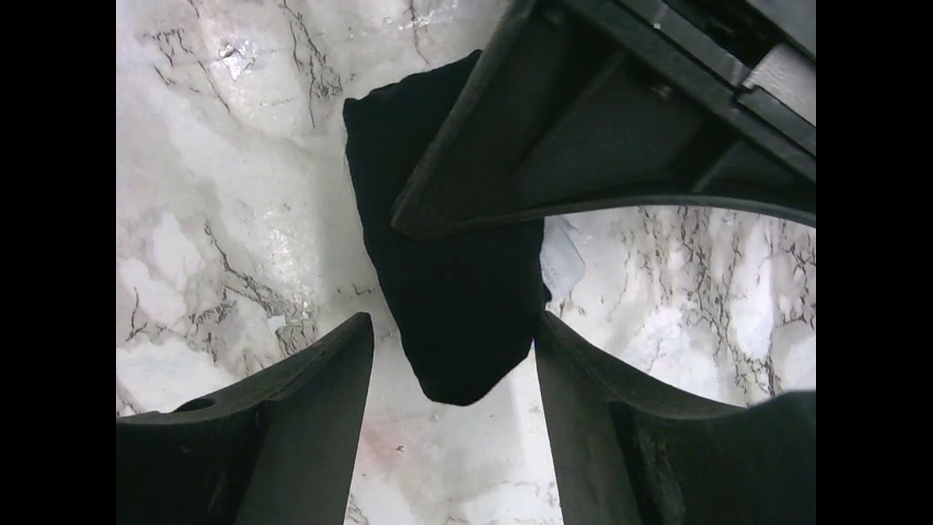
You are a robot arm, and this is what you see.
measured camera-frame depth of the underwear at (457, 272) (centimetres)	14.2
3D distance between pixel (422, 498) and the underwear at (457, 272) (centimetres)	13.1
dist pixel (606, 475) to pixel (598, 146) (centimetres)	7.6
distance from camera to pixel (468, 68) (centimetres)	14.6
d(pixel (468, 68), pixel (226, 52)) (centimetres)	7.9
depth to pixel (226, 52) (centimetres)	14.0
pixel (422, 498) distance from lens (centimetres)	20.8
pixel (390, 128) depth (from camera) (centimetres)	14.5
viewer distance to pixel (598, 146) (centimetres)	10.8
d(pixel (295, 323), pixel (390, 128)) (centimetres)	8.5
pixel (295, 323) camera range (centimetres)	17.0
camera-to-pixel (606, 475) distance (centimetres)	7.0
